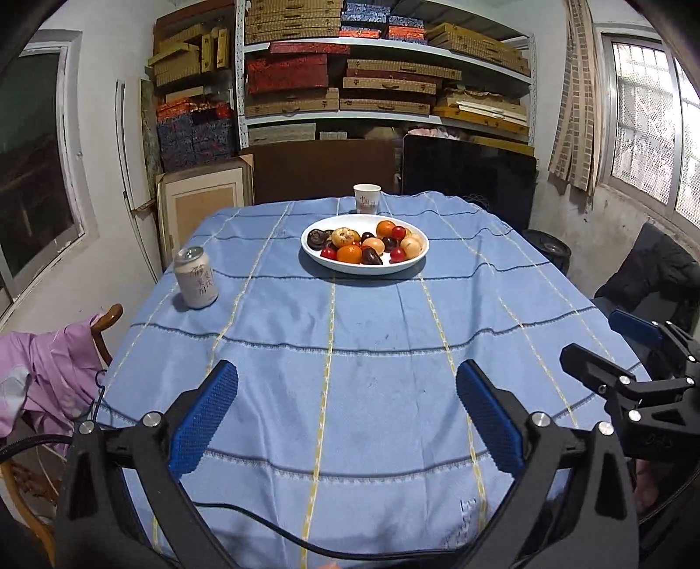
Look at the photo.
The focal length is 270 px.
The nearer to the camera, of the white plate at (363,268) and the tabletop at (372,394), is the tabletop.
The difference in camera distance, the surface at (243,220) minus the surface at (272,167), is -66.9 cm.
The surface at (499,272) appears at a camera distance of 48.4 cm.
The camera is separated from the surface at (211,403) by 8.4 cm.
